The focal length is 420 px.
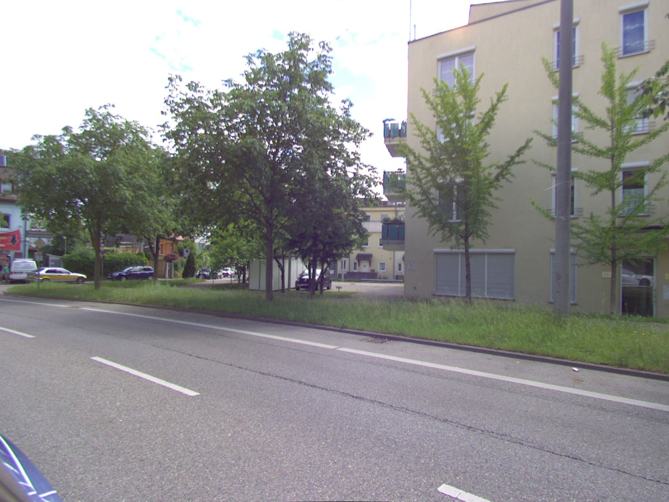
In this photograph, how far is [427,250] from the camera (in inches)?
759

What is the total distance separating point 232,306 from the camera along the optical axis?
13.4 m

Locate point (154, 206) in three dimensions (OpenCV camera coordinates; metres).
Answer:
(-9.46, -2.29, 22.26)

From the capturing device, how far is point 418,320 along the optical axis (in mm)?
9834

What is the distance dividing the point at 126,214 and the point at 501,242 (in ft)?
57.3

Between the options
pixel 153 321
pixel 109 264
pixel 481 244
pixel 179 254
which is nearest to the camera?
pixel 153 321

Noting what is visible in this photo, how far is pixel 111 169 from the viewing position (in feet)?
59.8

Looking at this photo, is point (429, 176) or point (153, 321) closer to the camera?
point (153, 321)

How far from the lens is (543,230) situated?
16468 millimetres

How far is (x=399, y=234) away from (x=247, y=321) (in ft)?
44.3

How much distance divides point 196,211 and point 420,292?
10.5 m

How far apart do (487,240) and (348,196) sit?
809cm

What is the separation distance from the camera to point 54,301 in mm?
18699

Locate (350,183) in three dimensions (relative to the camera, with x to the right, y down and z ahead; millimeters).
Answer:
(459, -1890, 11965)

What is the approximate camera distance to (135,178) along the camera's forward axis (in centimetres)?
2072

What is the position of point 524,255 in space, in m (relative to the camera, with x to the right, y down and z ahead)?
(7.78, 0.17, 16.84)

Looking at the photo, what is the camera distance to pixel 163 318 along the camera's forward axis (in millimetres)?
12474

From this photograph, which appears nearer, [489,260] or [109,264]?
[489,260]

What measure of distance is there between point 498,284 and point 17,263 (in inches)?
1479

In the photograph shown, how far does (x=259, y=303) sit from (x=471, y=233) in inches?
309

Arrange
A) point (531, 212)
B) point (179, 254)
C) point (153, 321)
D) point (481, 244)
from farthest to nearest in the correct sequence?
point (179, 254) > point (481, 244) > point (531, 212) > point (153, 321)

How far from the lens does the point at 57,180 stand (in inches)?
702

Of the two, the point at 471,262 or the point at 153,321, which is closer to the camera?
the point at 153,321
